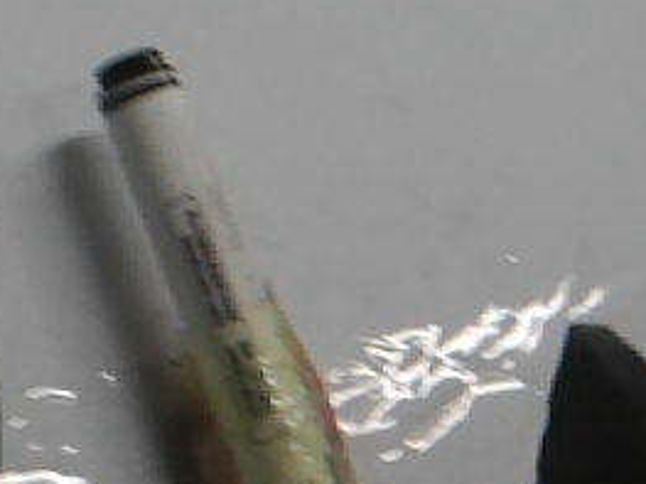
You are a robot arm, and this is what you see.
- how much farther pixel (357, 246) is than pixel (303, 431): 5.3 centimeters.
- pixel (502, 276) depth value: 28.3 centimeters.
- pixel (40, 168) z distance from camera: 22.8 centimeters.
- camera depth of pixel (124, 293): 23.2 centimeters.
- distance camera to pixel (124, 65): 21.5 centimeters.
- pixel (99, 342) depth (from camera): 22.7 centimeters.
